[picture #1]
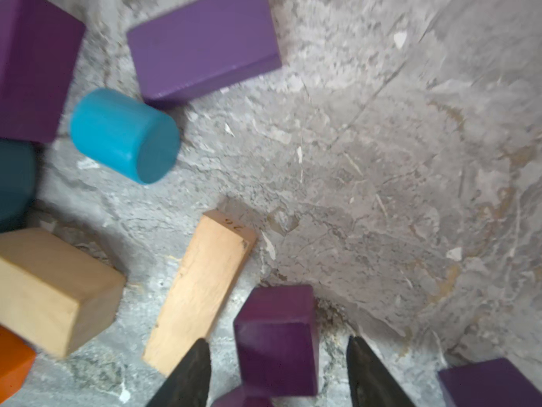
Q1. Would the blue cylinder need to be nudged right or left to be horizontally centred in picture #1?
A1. right

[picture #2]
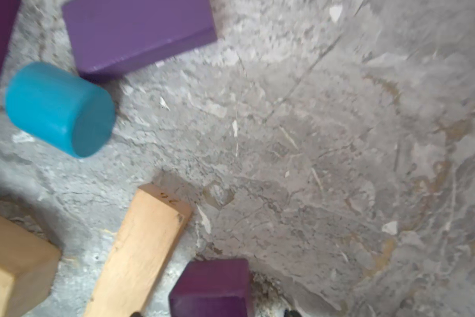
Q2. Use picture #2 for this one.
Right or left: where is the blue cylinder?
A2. left

